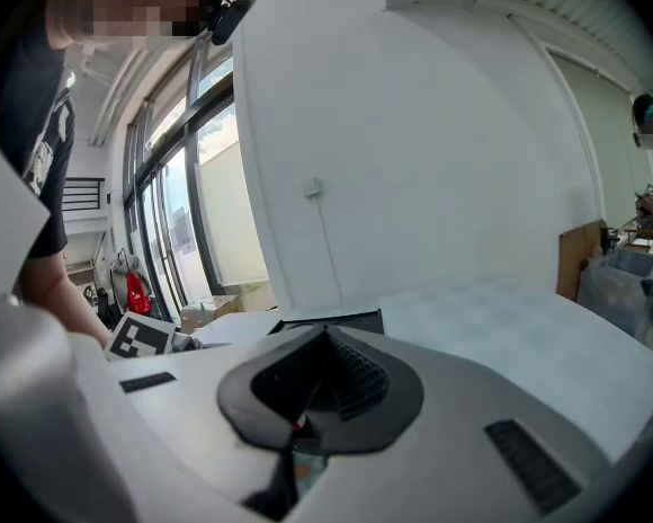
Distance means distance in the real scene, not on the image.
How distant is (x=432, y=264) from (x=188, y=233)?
2.17 metres

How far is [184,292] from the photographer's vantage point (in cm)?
177.3

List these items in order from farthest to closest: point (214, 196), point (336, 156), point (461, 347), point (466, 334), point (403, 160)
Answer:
1. point (214, 196)
2. point (336, 156)
3. point (403, 160)
4. point (466, 334)
5. point (461, 347)

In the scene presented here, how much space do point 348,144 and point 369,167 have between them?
0.507 ft

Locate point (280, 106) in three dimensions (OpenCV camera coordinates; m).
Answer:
(-0.263, -0.865, 0.720)

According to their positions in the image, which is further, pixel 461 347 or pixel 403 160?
pixel 403 160

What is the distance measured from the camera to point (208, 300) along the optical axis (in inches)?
48.95

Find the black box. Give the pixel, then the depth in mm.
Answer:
(359, 319), 342 mm

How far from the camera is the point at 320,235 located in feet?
2.73

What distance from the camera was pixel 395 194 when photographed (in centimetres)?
69.5

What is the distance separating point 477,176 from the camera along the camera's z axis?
0.56 meters

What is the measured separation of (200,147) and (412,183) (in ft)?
6.57

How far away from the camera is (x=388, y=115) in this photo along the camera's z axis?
60.7 centimetres

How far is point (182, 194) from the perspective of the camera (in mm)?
1460

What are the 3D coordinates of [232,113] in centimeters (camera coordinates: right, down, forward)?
(-89.9, -137.1, 113.8)

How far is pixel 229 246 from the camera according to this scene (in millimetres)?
1429

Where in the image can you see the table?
(531, 324)

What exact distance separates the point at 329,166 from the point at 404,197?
38.6cm

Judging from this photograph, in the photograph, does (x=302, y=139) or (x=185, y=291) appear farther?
(x=185, y=291)
